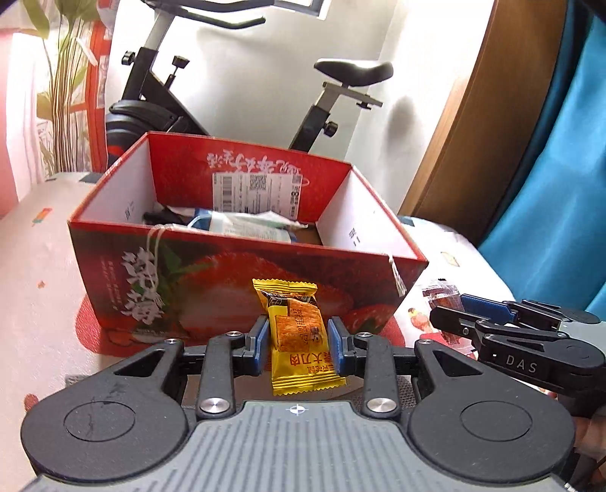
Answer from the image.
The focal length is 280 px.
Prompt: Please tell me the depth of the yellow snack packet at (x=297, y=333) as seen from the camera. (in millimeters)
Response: 145

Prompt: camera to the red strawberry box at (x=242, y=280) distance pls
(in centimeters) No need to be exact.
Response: 22

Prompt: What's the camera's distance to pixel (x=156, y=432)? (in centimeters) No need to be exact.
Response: 5

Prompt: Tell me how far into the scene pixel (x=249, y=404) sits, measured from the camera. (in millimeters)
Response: 60

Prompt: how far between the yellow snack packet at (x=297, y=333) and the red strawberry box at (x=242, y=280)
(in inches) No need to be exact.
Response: 3

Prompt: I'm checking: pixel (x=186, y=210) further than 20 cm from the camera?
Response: yes

